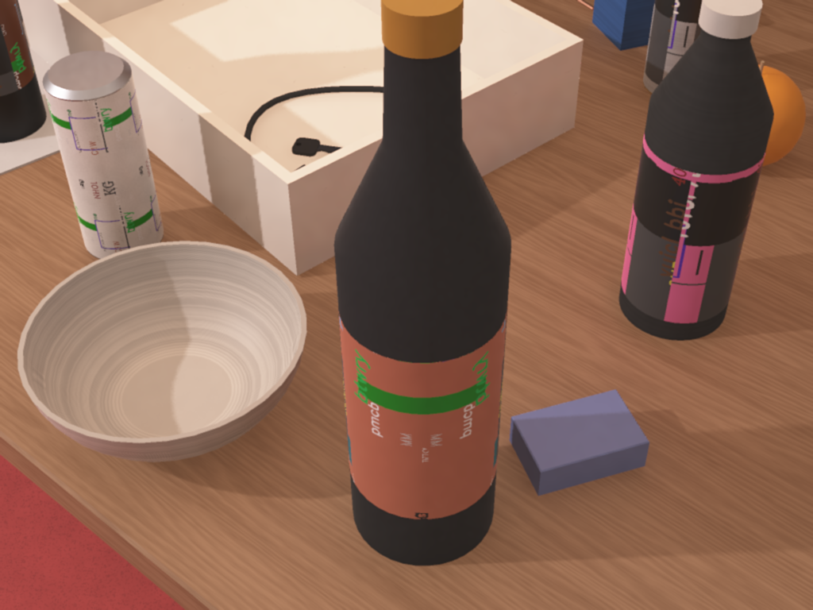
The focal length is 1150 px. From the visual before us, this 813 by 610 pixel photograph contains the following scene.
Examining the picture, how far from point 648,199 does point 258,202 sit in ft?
0.827

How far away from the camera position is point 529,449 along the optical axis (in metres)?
0.622

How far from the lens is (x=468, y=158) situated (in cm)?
46.1

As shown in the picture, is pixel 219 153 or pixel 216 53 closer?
pixel 219 153

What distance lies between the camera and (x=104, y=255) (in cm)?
76.2

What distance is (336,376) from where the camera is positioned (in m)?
0.692

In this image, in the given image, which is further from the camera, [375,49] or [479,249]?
[375,49]

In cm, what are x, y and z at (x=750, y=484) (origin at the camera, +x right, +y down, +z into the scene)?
(18.8, 9.8, 63.0)

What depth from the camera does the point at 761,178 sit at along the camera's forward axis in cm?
83.1

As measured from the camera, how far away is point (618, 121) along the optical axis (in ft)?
2.905

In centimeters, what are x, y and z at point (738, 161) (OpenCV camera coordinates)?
(17.9, -7.7, 62.1)

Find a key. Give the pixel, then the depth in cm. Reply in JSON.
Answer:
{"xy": [311, 147], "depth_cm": 85.1}

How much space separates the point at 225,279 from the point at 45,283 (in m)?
0.135

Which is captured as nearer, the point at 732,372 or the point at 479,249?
the point at 479,249

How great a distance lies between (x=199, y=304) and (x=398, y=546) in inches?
8.44

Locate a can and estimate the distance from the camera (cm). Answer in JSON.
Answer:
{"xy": [104, 151], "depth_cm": 70.5}

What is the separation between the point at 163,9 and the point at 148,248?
388 millimetres

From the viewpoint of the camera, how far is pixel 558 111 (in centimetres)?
85.2

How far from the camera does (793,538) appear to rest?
1.980 feet
